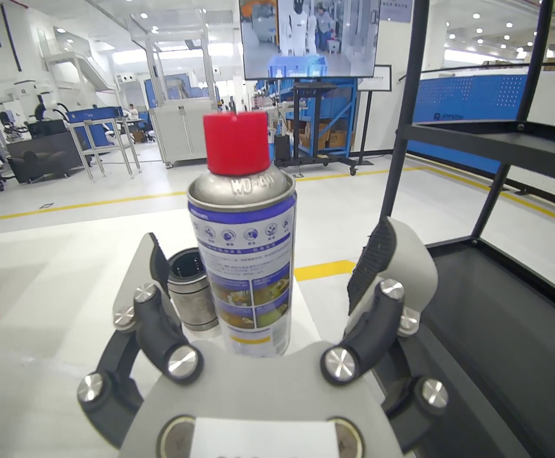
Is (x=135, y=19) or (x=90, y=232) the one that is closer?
(x=90, y=232)

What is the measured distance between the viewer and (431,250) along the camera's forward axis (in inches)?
23.21

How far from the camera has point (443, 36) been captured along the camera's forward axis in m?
2.926

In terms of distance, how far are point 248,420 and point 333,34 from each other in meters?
3.265

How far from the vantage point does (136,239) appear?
13.69 inches

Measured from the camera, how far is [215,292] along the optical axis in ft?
0.451

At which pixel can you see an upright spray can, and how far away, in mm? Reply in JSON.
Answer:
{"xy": [244, 260], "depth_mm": 116}

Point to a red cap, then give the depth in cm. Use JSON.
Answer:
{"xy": [237, 143], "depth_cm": 9.9}

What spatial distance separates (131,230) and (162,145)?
3.258 meters

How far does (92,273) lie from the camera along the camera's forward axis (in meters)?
0.279

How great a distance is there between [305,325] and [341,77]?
3.087 meters

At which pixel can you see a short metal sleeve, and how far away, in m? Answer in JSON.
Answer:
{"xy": [189, 294], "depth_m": 0.181}

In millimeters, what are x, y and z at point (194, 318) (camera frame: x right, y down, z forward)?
(-71, 95, 196)

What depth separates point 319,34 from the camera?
229.3 centimetres

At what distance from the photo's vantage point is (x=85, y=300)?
0.239m

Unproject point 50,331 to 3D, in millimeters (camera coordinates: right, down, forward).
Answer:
(-235, 121, 204)

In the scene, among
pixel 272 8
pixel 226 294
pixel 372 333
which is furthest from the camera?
pixel 272 8

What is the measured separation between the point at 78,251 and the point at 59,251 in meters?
0.038

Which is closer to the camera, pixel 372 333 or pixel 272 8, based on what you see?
pixel 372 333

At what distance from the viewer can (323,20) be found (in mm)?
2235
